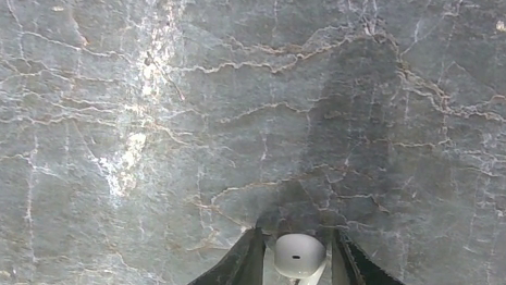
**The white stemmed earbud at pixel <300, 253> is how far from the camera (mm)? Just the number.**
147

